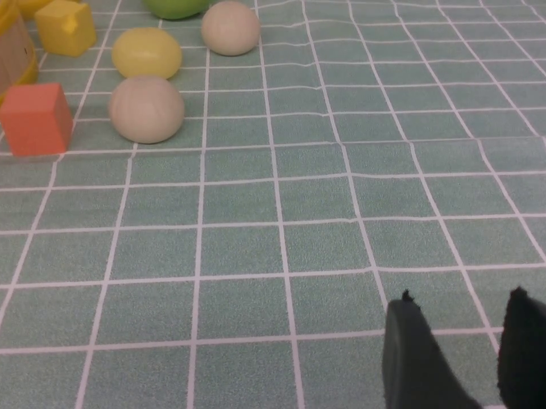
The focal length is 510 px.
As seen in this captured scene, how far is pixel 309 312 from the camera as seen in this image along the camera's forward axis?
26.1 centimetres

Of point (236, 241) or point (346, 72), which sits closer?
point (236, 241)

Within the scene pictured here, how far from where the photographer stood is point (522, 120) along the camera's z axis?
0.390 metres

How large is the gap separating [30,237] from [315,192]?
173 millimetres

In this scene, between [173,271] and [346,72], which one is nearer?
[173,271]

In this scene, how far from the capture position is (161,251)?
0.953 ft

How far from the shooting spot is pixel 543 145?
36.6cm

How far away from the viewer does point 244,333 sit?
0.824ft

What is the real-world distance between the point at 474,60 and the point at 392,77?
0.080m

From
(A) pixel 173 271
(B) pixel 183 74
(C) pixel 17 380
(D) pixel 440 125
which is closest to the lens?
(C) pixel 17 380

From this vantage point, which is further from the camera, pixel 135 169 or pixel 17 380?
pixel 135 169

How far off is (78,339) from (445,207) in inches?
8.74

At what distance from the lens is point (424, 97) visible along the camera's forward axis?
413 millimetres

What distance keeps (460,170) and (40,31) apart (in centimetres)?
36.8

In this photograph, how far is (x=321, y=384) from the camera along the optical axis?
23.2 cm

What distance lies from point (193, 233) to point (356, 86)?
8.05 inches

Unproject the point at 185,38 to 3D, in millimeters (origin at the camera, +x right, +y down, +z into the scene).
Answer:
(-82, -156, 489)

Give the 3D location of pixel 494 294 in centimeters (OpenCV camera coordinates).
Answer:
(11.4, 4.7, 27.0)

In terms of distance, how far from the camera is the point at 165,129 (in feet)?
1.168

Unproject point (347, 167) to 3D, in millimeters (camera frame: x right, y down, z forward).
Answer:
(50, -25, 347)

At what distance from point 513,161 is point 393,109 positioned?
0.313 ft

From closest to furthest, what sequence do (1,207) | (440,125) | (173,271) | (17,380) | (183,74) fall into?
(17,380), (173,271), (1,207), (440,125), (183,74)

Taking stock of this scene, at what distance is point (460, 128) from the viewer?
1.256 ft
